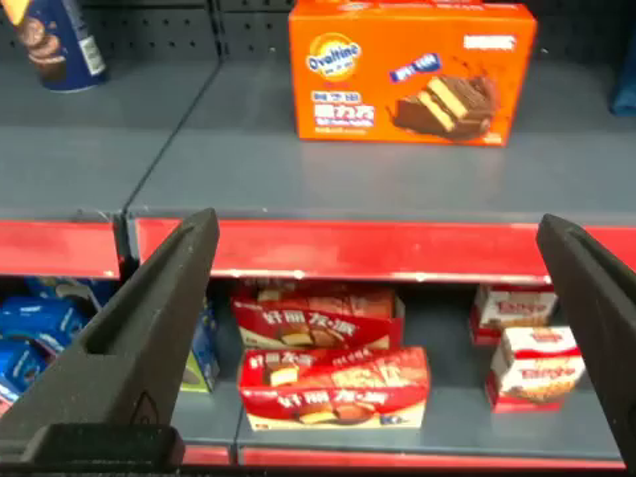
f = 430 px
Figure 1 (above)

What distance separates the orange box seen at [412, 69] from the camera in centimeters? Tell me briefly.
Roughly 33.2cm from the viewpoint.

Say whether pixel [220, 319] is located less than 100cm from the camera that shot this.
yes

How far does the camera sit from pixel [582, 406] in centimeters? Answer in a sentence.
The camera is 59.2cm from pixel [582, 406].

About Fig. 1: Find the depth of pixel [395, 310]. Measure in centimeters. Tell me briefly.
Close to 61.6cm.

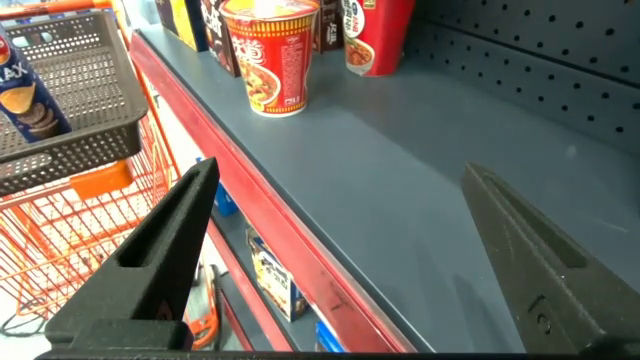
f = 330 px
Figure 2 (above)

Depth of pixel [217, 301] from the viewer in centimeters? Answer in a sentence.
Its depth is about 94.8cm.

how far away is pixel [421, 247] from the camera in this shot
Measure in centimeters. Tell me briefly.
Roughly 25.6cm.

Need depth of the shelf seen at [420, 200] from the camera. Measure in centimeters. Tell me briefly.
Maybe 28.8cm.

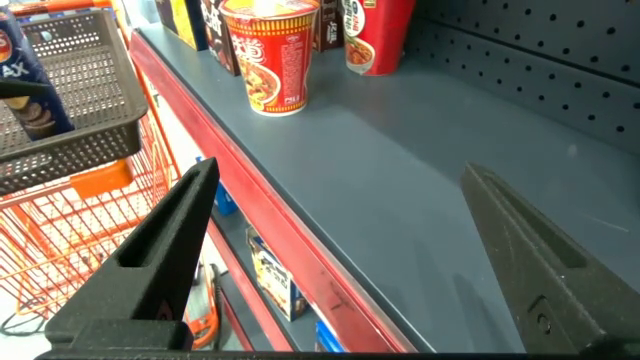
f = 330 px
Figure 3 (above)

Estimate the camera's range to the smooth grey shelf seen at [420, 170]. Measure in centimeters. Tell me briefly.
Close to 31.3cm.

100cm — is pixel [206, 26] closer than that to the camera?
yes

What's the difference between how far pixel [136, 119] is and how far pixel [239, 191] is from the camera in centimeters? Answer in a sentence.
Pixel [136, 119] sits 14.0cm further back.

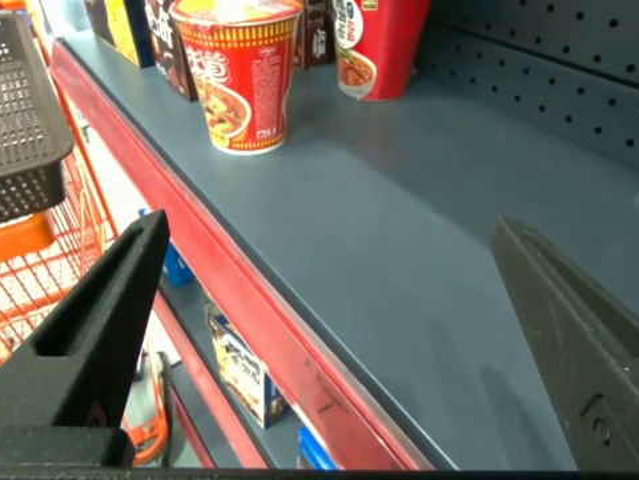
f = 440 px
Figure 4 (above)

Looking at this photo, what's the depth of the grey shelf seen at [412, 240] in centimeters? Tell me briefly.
Roughly 30.8cm.

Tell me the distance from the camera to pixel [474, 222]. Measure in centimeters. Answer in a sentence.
Its depth is about 32.1cm.

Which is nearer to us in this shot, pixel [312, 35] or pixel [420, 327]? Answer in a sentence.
Pixel [420, 327] is closer.

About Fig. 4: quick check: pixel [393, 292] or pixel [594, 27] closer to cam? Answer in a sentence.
It looks like pixel [393, 292] is nearer.

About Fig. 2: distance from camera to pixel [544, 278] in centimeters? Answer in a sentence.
I'd say 8.0cm.

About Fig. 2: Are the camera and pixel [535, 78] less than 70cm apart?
yes

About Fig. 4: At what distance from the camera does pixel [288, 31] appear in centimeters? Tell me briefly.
31.5cm from the camera.

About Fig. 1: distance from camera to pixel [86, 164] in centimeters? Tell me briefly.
36.9cm or so.

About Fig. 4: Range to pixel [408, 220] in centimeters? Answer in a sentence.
The camera is 32.2cm from pixel [408, 220].

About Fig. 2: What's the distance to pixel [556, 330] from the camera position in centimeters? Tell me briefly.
Around 7.7cm.

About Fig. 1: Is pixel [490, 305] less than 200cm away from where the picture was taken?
yes

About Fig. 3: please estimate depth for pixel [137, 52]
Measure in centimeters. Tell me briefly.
55.8cm, roughly.

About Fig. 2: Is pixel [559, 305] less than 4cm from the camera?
no

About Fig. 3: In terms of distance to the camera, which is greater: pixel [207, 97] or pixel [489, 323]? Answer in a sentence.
Pixel [207, 97] is farther.

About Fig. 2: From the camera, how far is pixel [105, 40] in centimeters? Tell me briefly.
76.5cm or so.

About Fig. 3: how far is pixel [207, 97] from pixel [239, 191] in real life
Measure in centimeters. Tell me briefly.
Estimated: 15.3cm.

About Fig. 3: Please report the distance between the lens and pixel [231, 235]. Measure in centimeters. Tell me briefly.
Roughly 67.8cm from the viewpoint.

